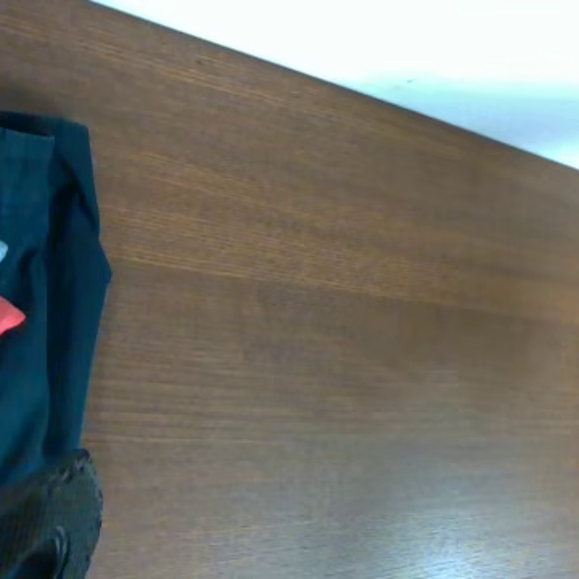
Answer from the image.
Operator: By how much, and which way, is the dark navy garment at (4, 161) off to the side of the gripper?
[A] right: 159 mm
[B] left: 159 mm
Robot: [B]
Operator: gripper pushed 100 mm where it points... still short of the dark navy garment?
[A] No
[B] Yes
Robot: [B]
Operator: Tell me whether the dark navy garment is above or below the gripper axis in the wrist view, and how far.
[A] down: 22 mm
[B] up: 22 mm
Robot: [B]
